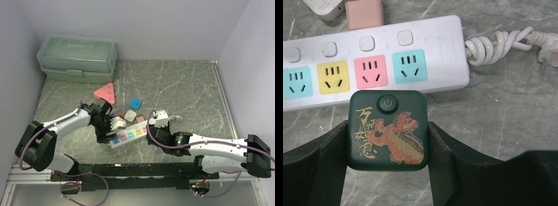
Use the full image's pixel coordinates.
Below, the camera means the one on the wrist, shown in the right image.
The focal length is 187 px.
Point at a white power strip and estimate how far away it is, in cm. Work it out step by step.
Location: (341, 43)
Edge pixels: (332, 33), (341, 102)
Span in pixels = sqrt((341 - 332)^2 + (102 - 33)^2) = 70 px
Physical span: about 7.5 cm
Depth = focal length * physical span / span in pixels = 187 * 7.5 / 70 = 20.0 cm
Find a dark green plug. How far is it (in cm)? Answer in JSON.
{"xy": [387, 137], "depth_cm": 12.6}
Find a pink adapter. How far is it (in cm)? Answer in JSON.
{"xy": [364, 13], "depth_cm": 20.6}
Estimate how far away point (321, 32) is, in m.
0.236
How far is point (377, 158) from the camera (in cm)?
12.2
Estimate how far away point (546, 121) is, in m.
0.220
